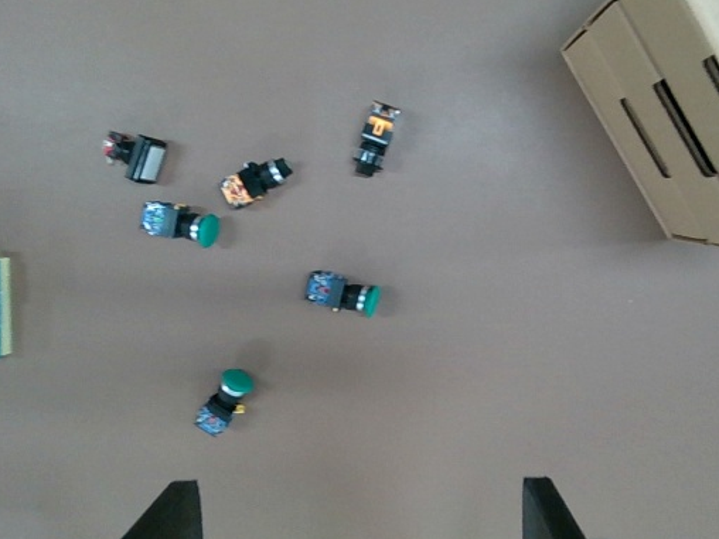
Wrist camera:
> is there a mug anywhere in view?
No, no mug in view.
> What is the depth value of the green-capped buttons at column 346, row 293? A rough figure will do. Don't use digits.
Sixty-two centimetres
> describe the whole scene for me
Looking down at a grey surface, six small button or switch parts are scattered around the left and middle, three of them with green caps. A tan box with dark slots sits in the top right corner, and a pale greenish object is cut off at the left edge. Two dark gripper fingertips poke in at the bottom.
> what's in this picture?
Several small switch-like parts, some with green caps, lie on a plain grey surface near a tan slotted box.
